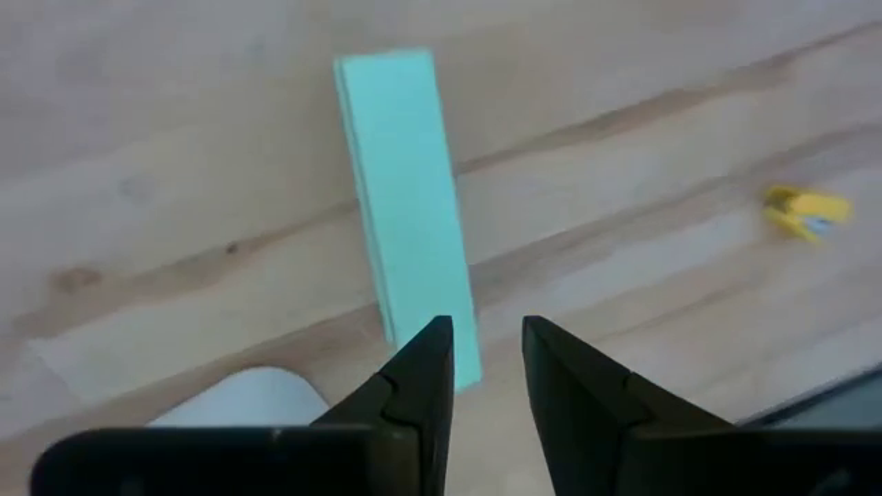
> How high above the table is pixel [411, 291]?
Its height is 5.1 centimetres.
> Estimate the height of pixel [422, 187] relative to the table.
Its height is 4.4 centimetres.
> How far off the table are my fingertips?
I'd estimate 9.2 centimetres.
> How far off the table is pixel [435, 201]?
It's 4.5 centimetres up.
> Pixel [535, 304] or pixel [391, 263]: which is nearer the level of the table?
Pixel [535, 304] is lower.
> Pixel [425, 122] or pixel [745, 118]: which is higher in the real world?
It's pixel [425, 122].
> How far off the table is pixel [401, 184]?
It's 4.3 centimetres up.
